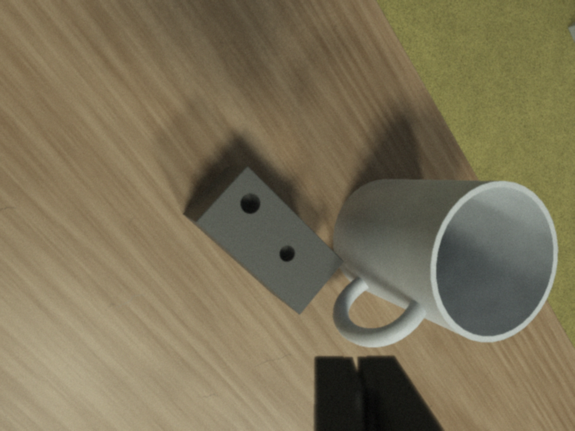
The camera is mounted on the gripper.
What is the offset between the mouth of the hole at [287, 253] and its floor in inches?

0.4

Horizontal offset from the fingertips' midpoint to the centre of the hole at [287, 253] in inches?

1.4

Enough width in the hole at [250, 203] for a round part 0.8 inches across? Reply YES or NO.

NO

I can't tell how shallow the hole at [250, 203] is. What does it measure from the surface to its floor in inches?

0.6

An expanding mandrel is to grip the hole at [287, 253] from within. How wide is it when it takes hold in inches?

0.4

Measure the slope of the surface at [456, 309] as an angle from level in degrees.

90

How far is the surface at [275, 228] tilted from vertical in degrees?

90

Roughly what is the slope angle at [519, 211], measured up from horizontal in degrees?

90

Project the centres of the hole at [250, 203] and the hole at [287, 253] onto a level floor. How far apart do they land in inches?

1.4

